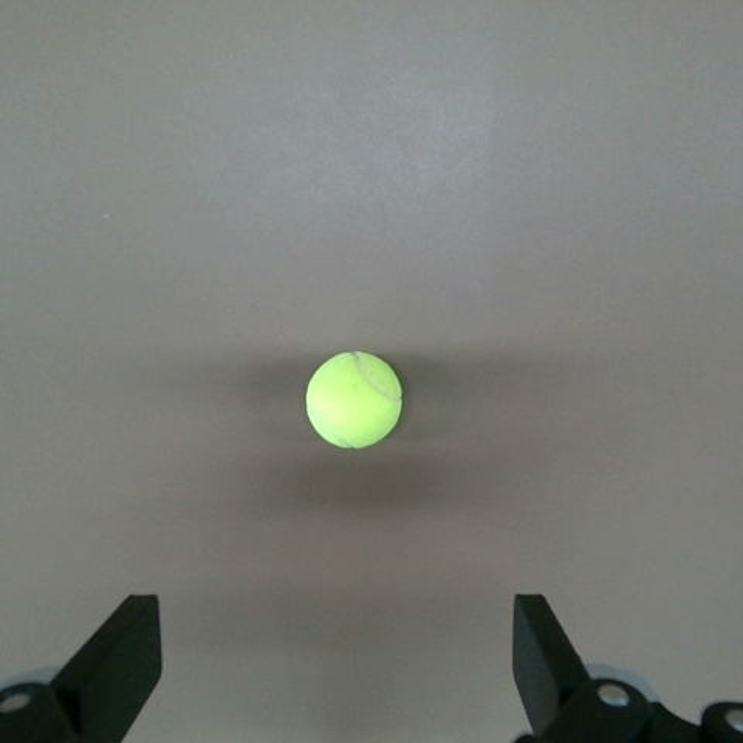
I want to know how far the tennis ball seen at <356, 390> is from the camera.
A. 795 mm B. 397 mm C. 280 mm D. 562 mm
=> B. 397 mm
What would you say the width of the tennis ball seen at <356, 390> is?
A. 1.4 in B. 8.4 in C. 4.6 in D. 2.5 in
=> D. 2.5 in
